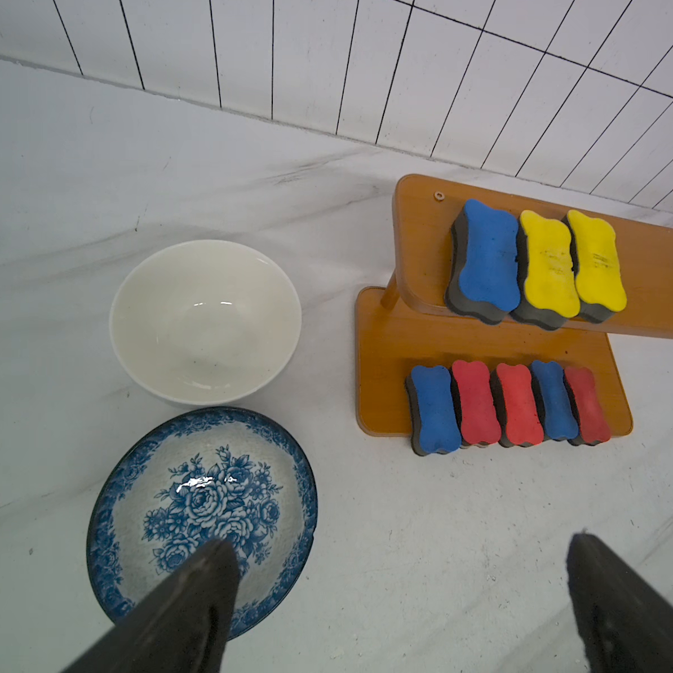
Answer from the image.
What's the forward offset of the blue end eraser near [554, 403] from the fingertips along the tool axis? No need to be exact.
approximately 9 in

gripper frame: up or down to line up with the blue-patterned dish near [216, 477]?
down

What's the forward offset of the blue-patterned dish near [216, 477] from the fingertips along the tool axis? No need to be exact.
approximately 5 in

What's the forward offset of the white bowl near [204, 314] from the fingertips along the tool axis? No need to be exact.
approximately 9 in

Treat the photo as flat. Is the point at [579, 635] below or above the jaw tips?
below

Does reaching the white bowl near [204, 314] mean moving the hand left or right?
left

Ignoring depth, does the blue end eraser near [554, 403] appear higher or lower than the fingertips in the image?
higher

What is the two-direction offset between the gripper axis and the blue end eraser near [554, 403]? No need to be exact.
right by 6 in and down by 5 in

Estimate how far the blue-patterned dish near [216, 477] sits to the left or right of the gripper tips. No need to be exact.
left by 5 in

